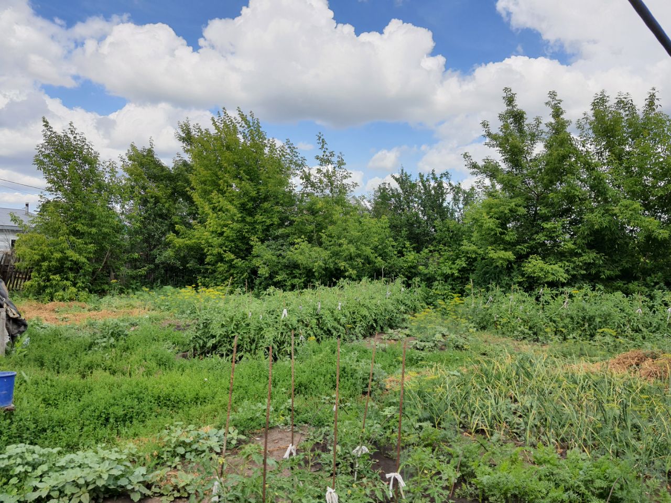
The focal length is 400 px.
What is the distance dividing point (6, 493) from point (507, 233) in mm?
10532

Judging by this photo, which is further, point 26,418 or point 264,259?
point 264,259

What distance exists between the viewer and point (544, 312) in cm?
772

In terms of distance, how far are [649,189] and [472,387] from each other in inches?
329

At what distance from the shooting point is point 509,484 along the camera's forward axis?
91.8 inches

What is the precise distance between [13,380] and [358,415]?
118 inches

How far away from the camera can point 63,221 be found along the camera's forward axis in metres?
11.9

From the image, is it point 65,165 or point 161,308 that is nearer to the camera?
point 161,308

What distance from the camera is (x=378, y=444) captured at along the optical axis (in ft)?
10.4

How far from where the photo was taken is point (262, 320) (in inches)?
222

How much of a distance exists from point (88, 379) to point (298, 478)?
3.17 metres

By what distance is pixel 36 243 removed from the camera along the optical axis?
11.5 metres

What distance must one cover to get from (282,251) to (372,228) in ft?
10.2

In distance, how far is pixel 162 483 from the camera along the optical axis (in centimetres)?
261

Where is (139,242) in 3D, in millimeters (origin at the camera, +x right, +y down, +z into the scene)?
(-7547, -353, 15531)

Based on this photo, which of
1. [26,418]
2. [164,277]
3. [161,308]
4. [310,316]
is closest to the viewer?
[26,418]

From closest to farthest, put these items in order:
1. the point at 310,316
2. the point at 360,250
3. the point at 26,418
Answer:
the point at 26,418, the point at 310,316, the point at 360,250

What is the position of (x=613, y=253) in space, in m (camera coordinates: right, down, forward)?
(6.86, 0.06, 9.96)

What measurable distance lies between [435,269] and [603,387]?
8271 mm

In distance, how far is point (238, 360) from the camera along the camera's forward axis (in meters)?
5.36

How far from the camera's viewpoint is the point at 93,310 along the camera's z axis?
9922 mm

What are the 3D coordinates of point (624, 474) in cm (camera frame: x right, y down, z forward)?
(175, 136, 245)

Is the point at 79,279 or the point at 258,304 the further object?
the point at 79,279
